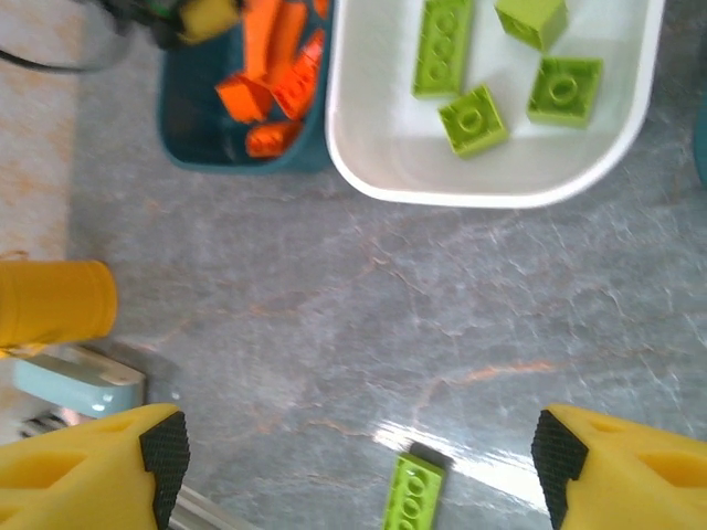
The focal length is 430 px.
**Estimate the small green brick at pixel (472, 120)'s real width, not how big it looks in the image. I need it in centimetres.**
3.1

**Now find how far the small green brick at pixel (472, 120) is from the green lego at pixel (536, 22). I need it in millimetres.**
59

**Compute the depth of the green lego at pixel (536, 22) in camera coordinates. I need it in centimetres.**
23.0

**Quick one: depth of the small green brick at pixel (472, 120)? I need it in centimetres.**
25.9

